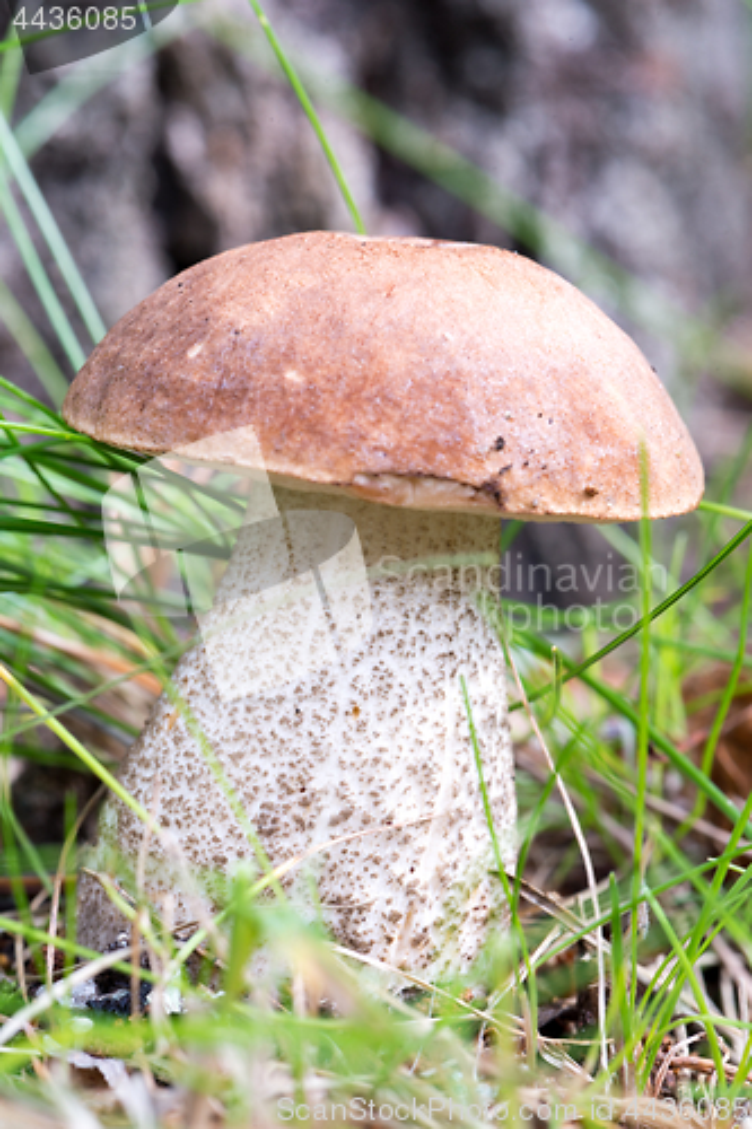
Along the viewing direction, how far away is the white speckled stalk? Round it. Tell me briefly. Roughly 20 cm.
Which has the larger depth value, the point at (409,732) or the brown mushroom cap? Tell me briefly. Looks like the point at (409,732).
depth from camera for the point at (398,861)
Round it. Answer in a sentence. The camera is 20 cm from the point at (398,861).
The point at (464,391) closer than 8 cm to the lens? No.
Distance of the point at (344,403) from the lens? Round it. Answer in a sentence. The camera is 17 cm from the point at (344,403).
